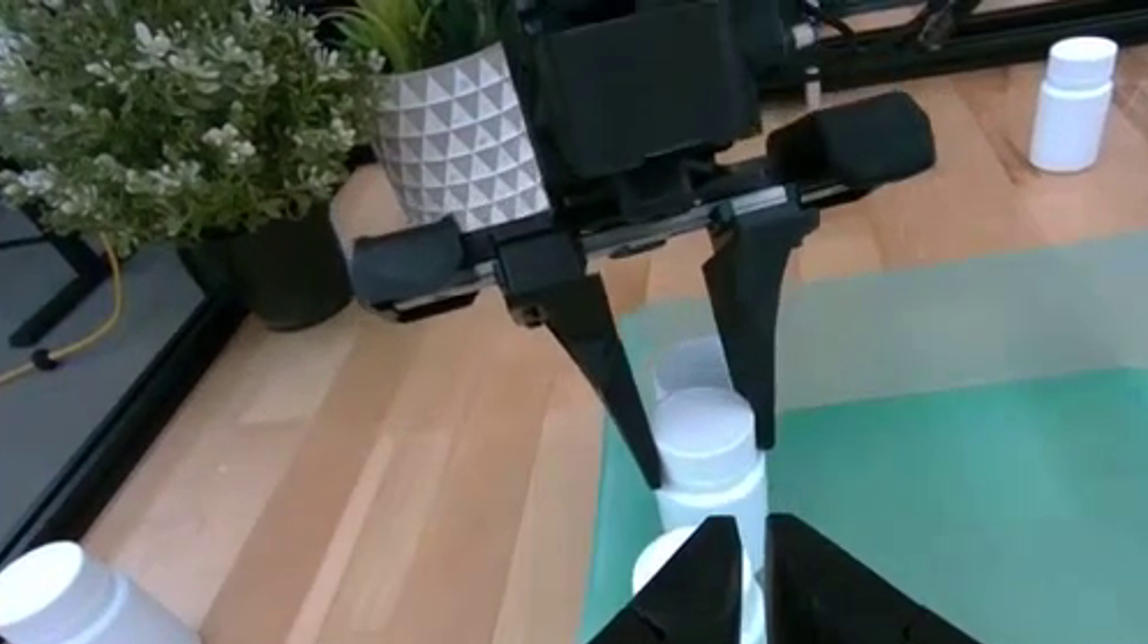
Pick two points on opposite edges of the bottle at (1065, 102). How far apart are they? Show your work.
Physical size ≈ 4.0 cm
Edge pixels: (1040, 98), (1106, 110)
Apparent size = √((1106 − 1040)² + (110 − 98)²) = 67 px
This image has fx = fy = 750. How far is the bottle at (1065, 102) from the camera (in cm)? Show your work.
Depth = focal length × physical size ÷ apparent size = 750 × 4.0 ÷ 67 = 44.8 cm
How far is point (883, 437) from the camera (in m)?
0.343
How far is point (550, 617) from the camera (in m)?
0.301
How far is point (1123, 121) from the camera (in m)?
0.525
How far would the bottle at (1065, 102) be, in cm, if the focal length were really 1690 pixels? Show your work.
Depth = focal length × physical size ÷ apparent size = 1690 × 4.0 ÷ 67 = 100.9 cm
